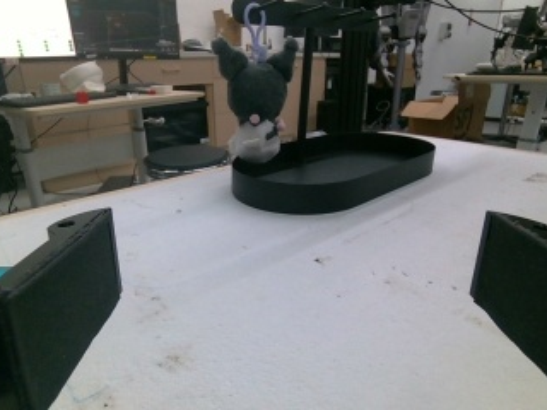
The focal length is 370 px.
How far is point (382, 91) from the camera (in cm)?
351.1
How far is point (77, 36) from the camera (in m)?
1.613
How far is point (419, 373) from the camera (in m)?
0.166
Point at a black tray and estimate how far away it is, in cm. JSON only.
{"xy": [329, 171], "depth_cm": 46.9}
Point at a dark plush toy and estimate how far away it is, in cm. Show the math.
Position in the image: (258, 81)
Opposite edges: (255, 62), (255, 161)
Apparent span = 161 - 62 = 99 px
True span ≈ 10.0 cm
Distance = focal length × true span / apparent span = 370 × 10.0 / 99 = 37.4 cm
